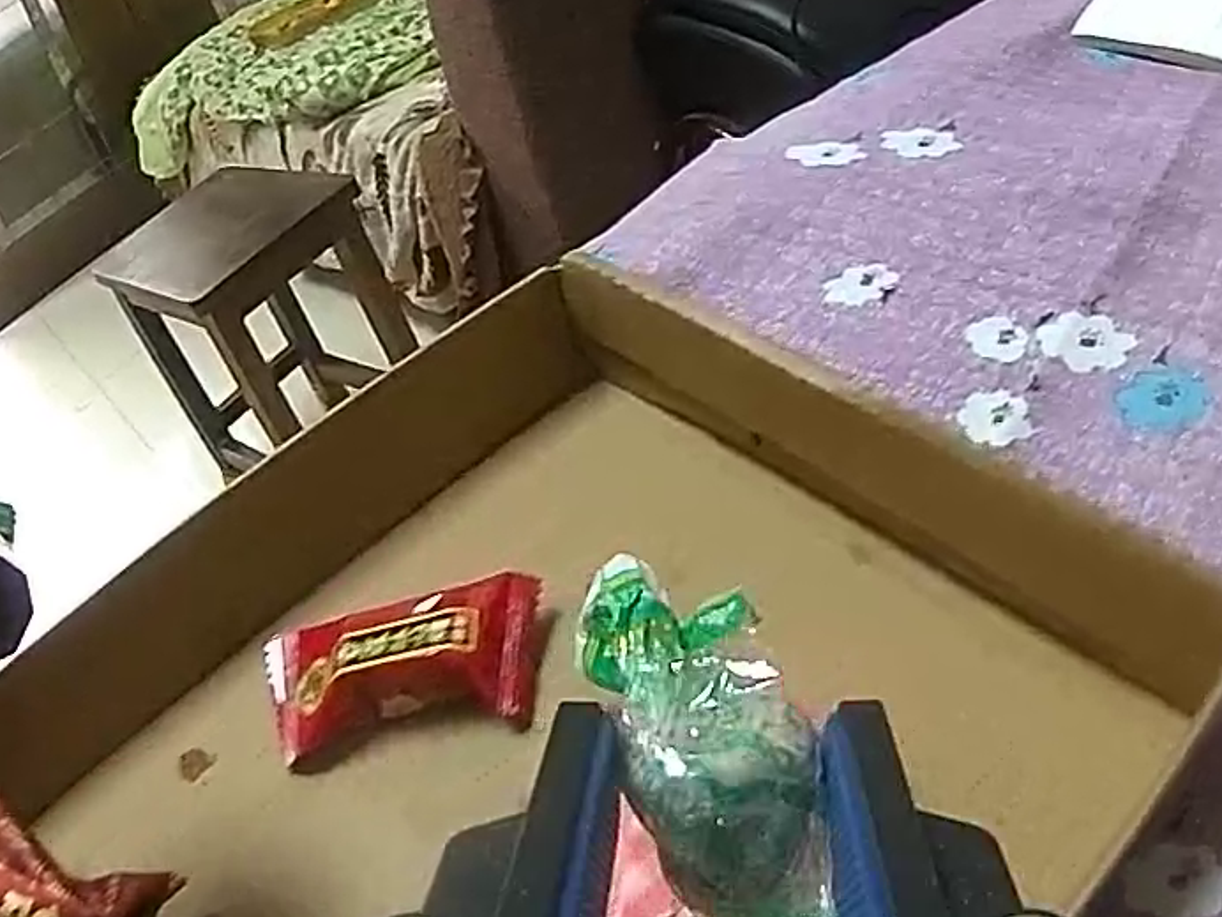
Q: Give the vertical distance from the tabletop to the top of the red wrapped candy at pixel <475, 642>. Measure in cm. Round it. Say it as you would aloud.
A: Two centimetres
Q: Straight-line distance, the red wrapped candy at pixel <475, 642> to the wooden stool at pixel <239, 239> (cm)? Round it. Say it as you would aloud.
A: One hundred fourteen centimetres
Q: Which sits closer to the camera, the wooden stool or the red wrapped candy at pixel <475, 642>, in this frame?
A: The red wrapped candy
